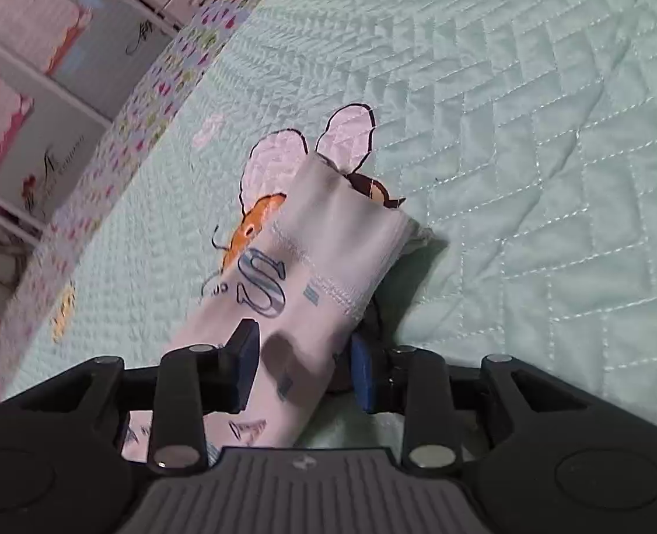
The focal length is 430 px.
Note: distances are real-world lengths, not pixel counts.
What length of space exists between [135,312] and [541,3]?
325 millimetres

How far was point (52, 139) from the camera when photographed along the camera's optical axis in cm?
178.8

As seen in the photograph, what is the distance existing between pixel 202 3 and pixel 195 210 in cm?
191.4

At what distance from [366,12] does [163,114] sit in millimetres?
476

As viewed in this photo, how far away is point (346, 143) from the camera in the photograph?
0.205 m

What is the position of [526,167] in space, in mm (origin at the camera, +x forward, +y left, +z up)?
(126, -64, 31)

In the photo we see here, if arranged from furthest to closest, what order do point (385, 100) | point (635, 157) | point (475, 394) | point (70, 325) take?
point (70, 325), point (385, 100), point (635, 157), point (475, 394)

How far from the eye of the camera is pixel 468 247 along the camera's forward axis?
132 millimetres

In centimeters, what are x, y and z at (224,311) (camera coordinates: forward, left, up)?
(14.8, 3.6, -1.6)

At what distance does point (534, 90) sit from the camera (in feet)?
0.440

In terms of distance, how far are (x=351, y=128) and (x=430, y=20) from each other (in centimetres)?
7.6

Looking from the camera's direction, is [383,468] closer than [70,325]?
Yes

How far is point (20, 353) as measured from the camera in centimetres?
68.8

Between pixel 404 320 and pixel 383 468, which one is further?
pixel 404 320

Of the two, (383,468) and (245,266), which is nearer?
(383,468)

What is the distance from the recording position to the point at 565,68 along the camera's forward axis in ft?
0.414

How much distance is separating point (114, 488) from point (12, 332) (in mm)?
1156

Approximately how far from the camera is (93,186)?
79.3 cm

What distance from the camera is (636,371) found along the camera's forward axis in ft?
0.265

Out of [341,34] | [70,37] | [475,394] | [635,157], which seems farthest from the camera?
[70,37]

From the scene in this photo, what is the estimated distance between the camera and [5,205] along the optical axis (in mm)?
1835

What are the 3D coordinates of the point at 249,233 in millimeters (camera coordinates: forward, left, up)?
(233, 43, 18)

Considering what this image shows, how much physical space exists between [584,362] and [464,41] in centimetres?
14.9
